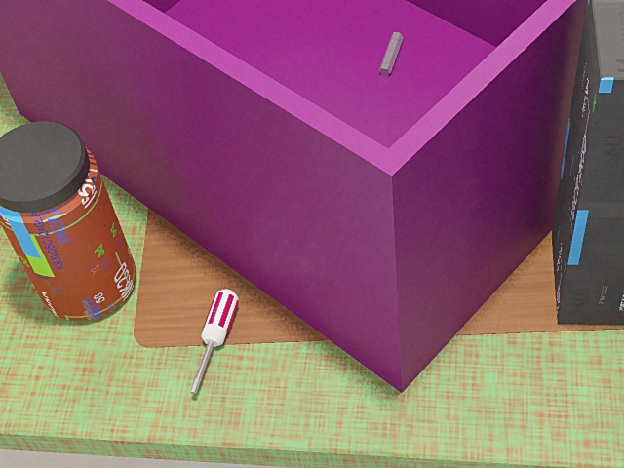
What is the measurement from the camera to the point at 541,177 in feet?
2.252

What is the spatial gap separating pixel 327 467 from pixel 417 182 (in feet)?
0.770

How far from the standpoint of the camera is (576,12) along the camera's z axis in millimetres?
590

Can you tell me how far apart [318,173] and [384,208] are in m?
0.046

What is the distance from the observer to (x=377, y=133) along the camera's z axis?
2.708 ft

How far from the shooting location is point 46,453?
1416 millimetres

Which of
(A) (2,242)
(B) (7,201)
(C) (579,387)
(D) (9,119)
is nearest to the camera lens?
(B) (7,201)

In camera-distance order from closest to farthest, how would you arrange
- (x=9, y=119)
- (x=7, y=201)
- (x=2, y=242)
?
(x=7, y=201), (x=2, y=242), (x=9, y=119)

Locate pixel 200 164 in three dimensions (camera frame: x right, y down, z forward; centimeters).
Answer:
(-7.0, -4.4, 67.8)

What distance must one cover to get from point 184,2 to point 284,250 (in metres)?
0.346

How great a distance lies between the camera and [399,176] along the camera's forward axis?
0.526 meters

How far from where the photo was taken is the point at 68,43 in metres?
0.699

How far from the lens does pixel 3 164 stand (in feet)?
2.159

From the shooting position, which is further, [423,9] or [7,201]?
[423,9]

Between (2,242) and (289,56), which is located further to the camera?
(289,56)

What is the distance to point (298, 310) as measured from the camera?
0.727 m

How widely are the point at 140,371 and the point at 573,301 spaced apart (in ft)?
0.943

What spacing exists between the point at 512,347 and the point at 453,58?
26.7cm

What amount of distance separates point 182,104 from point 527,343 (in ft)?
0.895

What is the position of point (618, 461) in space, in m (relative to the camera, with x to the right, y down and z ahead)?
(0.186, 0.138, 0.655)

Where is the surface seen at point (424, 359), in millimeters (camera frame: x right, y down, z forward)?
(72, 81, 695)

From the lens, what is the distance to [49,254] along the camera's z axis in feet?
2.233

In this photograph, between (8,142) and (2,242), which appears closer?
(8,142)
